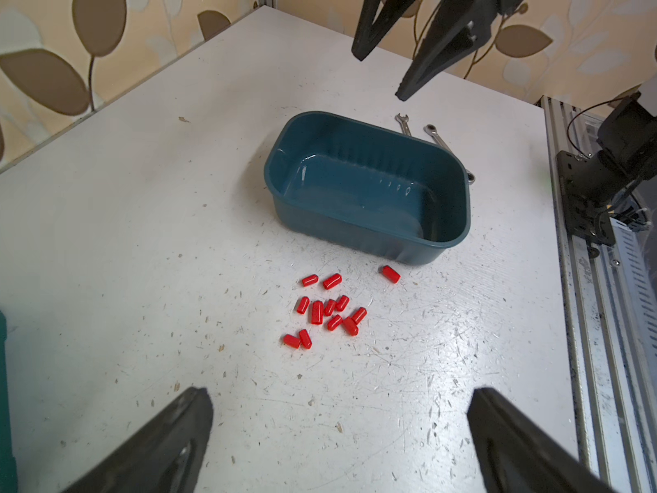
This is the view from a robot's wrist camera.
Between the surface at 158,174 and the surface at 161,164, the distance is 18 mm.
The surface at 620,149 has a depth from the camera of 361 mm.
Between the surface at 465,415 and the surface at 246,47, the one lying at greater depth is the surface at 246,47.
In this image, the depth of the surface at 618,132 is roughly 359 mm.
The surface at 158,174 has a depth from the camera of 372 mm.
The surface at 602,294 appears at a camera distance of 353 mm.
